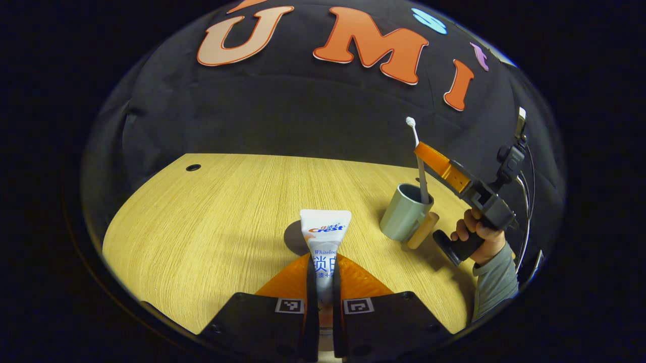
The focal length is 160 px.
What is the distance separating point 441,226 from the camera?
0.359 metres

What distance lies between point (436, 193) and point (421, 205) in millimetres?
385

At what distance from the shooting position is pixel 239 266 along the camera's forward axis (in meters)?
0.214

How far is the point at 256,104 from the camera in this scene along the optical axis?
0.461 metres

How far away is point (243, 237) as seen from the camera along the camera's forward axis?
0.273m

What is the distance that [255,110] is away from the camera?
0.478 meters

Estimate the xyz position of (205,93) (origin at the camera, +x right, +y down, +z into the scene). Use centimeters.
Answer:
(-43.3, -38.8, 38.2)

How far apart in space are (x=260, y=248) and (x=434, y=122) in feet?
2.819

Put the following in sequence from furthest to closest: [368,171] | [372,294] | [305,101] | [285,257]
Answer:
[368,171] > [305,101] > [285,257] > [372,294]

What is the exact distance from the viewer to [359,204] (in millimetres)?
424

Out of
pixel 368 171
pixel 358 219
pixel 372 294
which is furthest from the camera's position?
pixel 368 171

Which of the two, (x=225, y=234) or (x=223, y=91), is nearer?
(x=225, y=234)

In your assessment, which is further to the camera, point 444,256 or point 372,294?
point 444,256

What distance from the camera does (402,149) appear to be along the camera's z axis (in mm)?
654

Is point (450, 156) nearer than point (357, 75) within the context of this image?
No

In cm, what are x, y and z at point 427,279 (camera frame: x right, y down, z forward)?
(20.7, 21.0, 21.7)

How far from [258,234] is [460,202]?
732mm

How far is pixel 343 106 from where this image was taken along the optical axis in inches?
20.03

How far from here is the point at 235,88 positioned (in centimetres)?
40.3

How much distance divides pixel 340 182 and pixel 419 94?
550mm

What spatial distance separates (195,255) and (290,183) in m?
0.345

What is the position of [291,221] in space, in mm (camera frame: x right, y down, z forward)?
(-67, 89, 337)
